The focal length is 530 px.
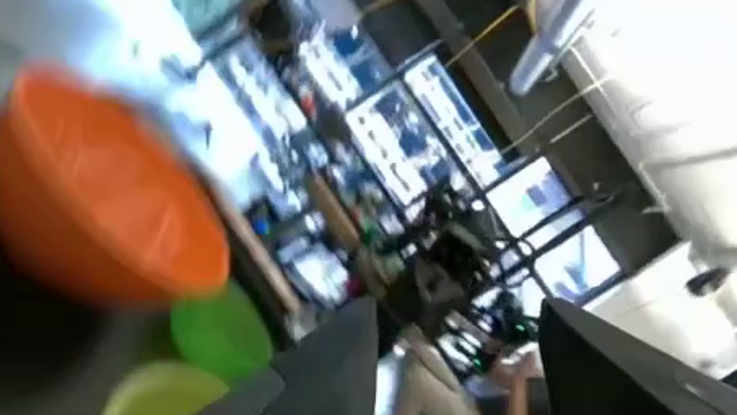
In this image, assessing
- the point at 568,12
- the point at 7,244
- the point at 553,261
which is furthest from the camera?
the point at 553,261

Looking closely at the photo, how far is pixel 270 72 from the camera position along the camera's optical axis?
15.509 feet

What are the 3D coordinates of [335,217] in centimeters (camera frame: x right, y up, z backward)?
(-15.2, -4.9, -256.5)

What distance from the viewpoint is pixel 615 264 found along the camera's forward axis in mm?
4490

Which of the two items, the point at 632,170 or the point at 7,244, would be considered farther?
the point at 632,170

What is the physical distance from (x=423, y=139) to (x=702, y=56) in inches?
86.62

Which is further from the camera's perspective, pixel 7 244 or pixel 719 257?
pixel 719 257

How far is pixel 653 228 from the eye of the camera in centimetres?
453.0

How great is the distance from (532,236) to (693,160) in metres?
1.412

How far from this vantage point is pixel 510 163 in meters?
4.694

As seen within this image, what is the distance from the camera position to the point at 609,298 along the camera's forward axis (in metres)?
4.247

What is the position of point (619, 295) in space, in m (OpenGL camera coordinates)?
(2.105, -0.737, -4.236)

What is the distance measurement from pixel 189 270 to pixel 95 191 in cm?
12.6

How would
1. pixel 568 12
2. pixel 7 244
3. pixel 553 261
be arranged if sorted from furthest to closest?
pixel 553 261 > pixel 568 12 > pixel 7 244

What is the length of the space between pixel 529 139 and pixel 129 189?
4510 millimetres

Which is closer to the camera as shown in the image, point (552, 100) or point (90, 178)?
point (90, 178)

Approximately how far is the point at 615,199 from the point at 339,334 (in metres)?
5.035

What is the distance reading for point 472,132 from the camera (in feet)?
15.413

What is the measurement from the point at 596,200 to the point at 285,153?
2782 mm

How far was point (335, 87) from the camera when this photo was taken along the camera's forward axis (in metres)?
4.715

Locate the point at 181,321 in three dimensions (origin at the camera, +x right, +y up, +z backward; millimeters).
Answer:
(-204, -125, -588)

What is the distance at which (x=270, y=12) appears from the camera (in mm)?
4797

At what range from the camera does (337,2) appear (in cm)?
481.7
